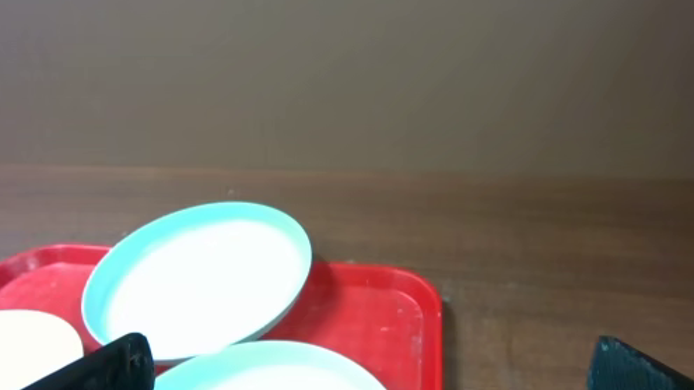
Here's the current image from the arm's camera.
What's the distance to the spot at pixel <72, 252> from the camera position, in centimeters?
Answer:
Looks like 46 cm.
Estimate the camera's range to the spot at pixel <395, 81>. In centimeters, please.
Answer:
57 cm, roughly.
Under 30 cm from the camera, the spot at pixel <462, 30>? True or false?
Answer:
False.
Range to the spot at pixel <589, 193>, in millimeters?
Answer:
The camera is 540 mm from the spot at pixel <589, 193>.
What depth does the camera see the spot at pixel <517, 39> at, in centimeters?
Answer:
It's about 52 cm away.
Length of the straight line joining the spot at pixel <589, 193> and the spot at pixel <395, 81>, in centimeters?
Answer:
Looks like 28 cm.
